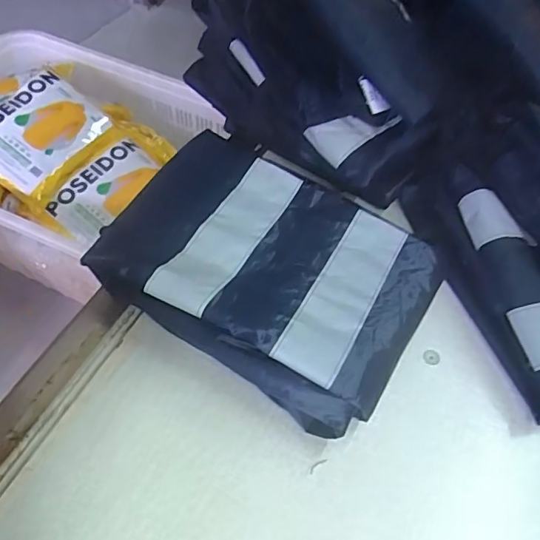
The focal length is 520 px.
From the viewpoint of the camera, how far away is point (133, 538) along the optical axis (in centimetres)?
35.0

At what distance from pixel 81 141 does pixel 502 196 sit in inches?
40.20

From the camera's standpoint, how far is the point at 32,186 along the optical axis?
3.820ft

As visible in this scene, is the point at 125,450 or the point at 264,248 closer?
the point at 125,450

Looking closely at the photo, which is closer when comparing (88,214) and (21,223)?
(21,223)

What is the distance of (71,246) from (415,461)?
0.844 m

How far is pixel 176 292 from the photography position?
400 mm

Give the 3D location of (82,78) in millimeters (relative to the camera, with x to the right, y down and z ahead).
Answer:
(-519, -531, 1433)

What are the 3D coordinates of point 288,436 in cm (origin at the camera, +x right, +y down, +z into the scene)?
(1.4, 12.7, 39.5)

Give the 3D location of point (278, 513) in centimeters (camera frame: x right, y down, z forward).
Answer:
(0.6, 17.1, 36.5)

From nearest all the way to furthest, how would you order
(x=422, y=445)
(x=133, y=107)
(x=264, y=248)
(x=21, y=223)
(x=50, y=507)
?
(x=50, y=507)
(x=422, y=445)
(x=264, y=248)
(x=21, y=223)
(x=133, y=107)

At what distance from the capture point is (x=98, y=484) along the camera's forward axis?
1.206ft

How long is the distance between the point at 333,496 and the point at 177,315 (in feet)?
0.581

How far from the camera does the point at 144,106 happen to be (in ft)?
4.671

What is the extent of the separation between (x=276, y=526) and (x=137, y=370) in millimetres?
159

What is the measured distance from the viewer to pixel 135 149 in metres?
1.258

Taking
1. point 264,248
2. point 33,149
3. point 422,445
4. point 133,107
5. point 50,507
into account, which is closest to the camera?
point 50,507

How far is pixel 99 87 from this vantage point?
1430mm

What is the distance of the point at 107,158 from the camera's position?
123.7 cm

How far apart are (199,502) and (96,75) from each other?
1317 millimetres

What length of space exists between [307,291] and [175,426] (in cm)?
14.7

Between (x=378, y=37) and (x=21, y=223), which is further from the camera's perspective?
(x=21, y=223)

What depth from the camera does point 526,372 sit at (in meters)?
0.426
